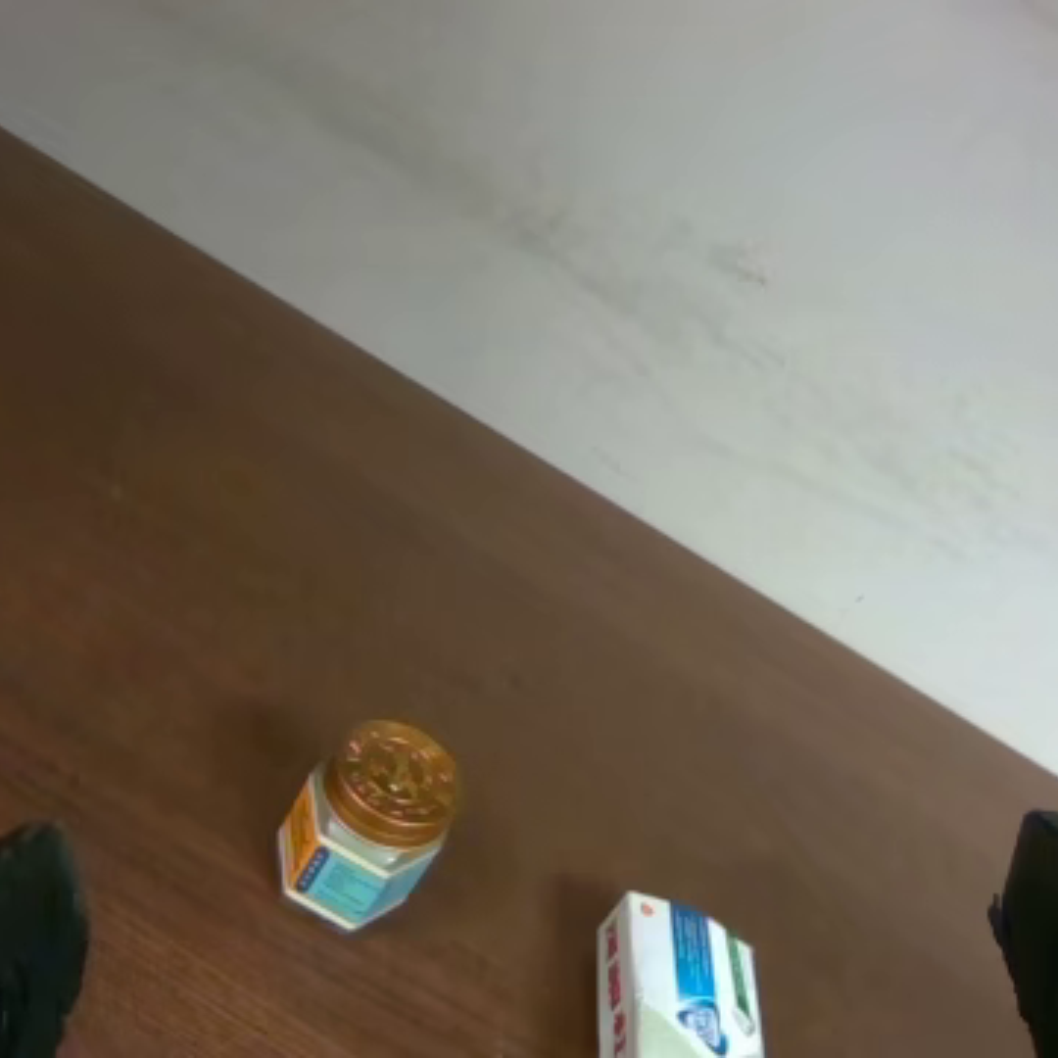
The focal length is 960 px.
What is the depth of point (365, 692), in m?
0.37
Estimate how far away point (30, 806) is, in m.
0.26
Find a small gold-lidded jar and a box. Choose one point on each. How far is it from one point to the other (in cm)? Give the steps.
Small gold-lidded jar: pixel (377, 806), depth ≈ 27.3 cm
Box: pixel (677, 983), depth ≈ 29.7 cm
Difference in the image plane ≈ 10.9 cm
Depth difference = 29.7 - 27.3 = 2.4 cm
Distance = sqrt(difference in the image plane^2 + depth difference^2) = sqrt(10.9^2 + 2.4^2) = 11.2 cm
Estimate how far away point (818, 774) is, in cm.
47.6
